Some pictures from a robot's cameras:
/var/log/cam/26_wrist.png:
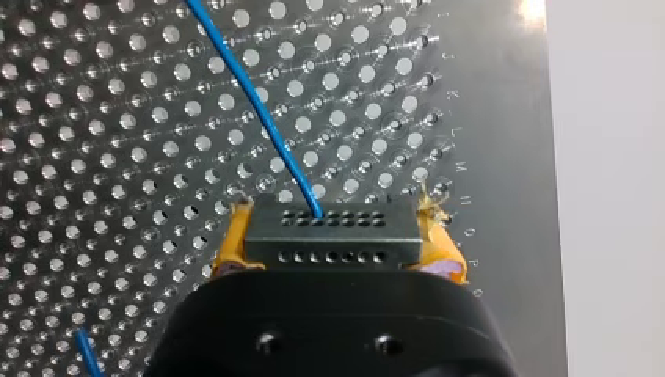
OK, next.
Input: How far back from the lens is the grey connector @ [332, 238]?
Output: 111mm from the camera.
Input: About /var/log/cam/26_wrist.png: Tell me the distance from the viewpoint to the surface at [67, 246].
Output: The depth is 306mm.
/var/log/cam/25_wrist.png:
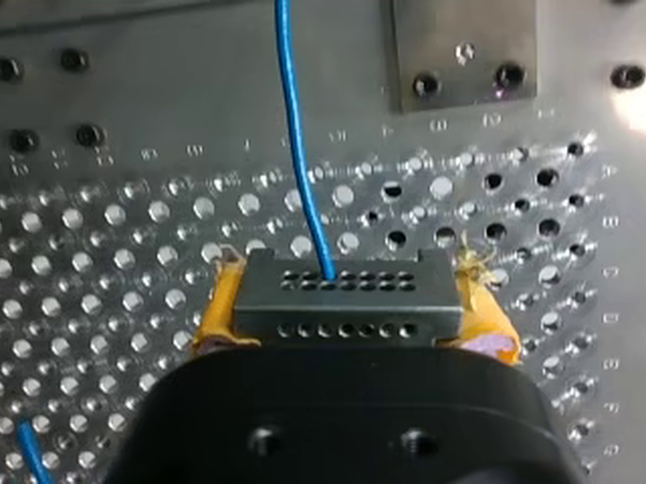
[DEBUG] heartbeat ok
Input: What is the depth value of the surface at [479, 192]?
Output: 245mm or so.
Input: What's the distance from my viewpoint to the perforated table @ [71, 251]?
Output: 279mm from the camera.
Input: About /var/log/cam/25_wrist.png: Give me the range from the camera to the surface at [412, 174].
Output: Looks like 247mm.
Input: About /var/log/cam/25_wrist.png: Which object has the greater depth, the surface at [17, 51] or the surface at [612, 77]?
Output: Looks like the surface at [17, 51].
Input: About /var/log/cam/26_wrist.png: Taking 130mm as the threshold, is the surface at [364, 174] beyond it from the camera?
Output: yes
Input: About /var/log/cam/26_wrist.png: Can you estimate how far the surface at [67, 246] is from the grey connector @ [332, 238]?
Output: 260mm
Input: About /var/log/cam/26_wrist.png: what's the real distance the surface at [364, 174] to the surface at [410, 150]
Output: Straight line: 32mm.
